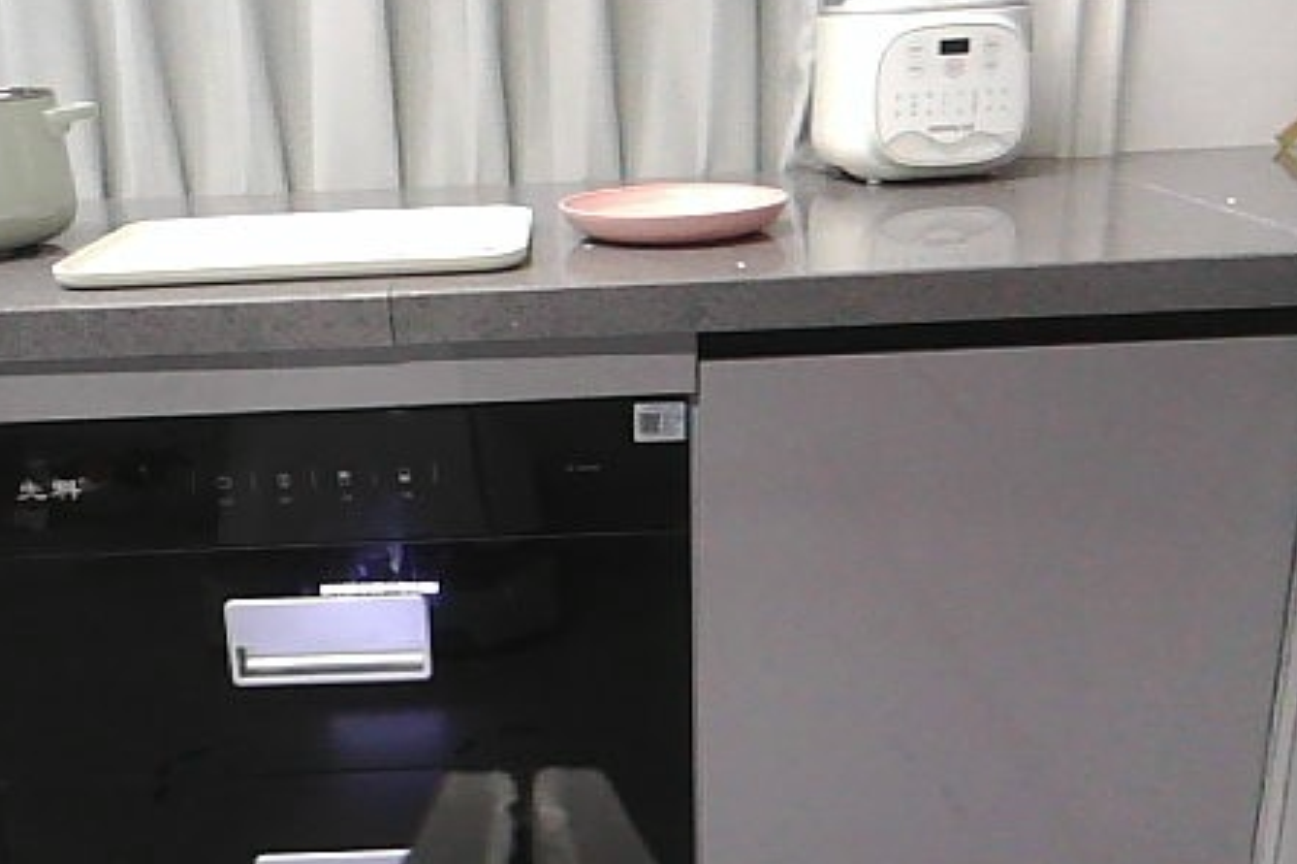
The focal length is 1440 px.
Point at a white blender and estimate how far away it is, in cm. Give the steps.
Position in the image: (923, 27)
Edge pixels: (818, 23), (1028, 23)
Size in the image = 1028 - 818 = 210 px
Actual size ≈ 19.9 cm
Distance from the camera = focal length · actual size / size in the image = 1440 · 19.9 / 210 = 136.5 cm
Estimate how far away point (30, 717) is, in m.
1.204
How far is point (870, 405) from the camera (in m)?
1.081
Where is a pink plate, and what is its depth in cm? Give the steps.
Position in the image: (673, 216)
Edge pixels: (565, 213), (777, 213)
Size in the image = 777 - 565 = 212 px
Actual size ≈ 18.7 cm
Distance from the camera = focal length · actual size / size in the image = 1440 · 18.7 / 212 = 127.0 cm
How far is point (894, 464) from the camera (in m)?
1.099
